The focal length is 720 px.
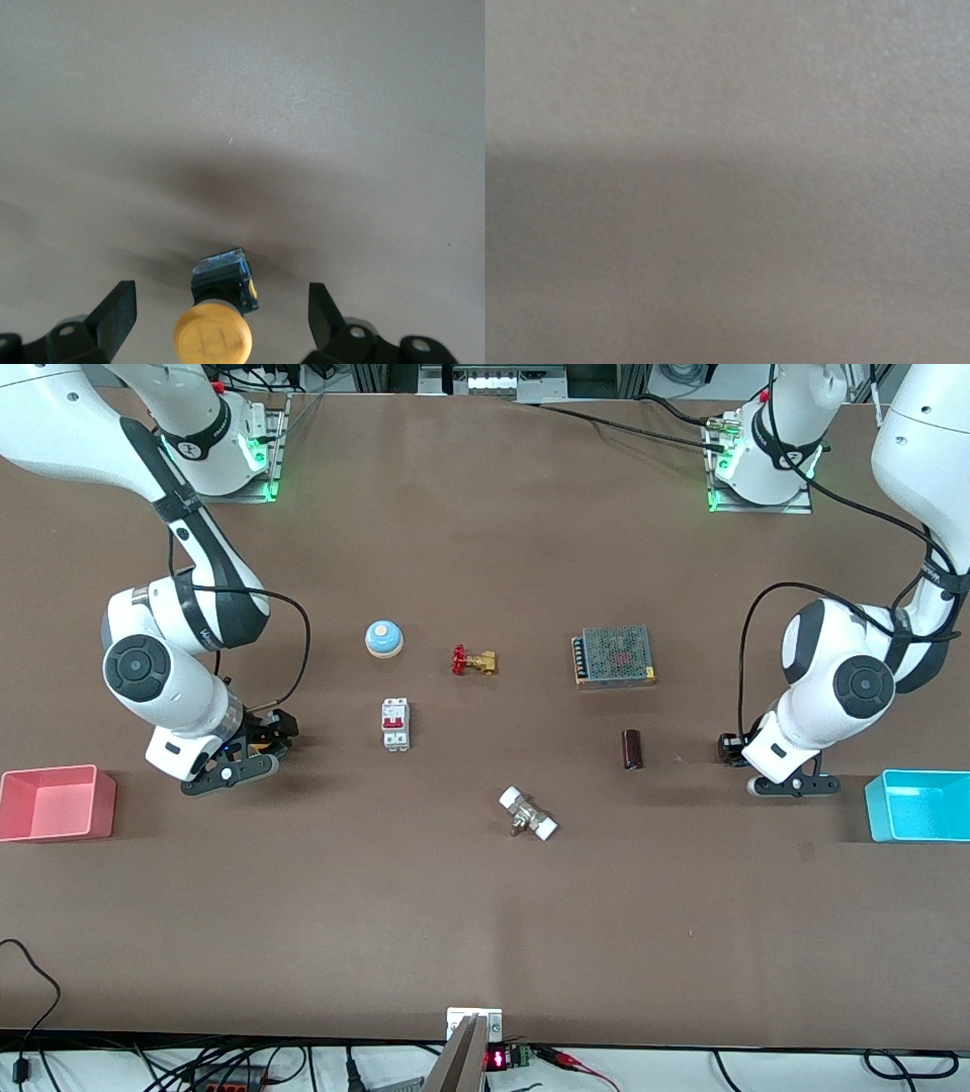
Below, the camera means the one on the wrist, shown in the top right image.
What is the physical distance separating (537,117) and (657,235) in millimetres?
35

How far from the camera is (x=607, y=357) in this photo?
15.8cm

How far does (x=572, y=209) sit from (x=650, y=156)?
0.02 meters

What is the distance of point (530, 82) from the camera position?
153 millimetres

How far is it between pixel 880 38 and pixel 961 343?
69 mm

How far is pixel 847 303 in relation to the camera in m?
0.16

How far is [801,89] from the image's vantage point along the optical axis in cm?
15.3

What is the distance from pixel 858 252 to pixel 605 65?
67 millimetres

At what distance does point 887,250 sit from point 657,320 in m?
0.05

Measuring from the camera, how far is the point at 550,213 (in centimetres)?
15.5

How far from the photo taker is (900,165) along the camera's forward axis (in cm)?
15.4

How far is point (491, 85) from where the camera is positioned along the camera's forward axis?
0.503 feet

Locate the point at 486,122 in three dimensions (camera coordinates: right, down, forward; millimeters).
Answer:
(-51, -12, 154)

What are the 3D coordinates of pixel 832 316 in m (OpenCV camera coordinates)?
(0.023, 0.030, 0.157)

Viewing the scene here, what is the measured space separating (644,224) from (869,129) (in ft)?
0.17

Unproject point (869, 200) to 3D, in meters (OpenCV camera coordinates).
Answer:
(0.031, 0.004, 0.155)

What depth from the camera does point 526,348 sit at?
0.16 m

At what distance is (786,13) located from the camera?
152 millimetres
